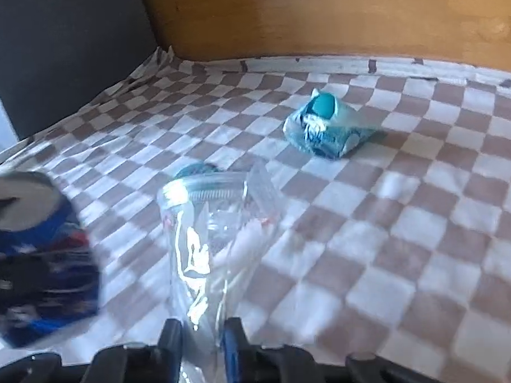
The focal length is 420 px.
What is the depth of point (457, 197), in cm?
30.6
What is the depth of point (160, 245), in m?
0.372
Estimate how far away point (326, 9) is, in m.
0.522
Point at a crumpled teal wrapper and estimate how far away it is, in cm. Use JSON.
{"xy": [326, 125], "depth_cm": 36.3}
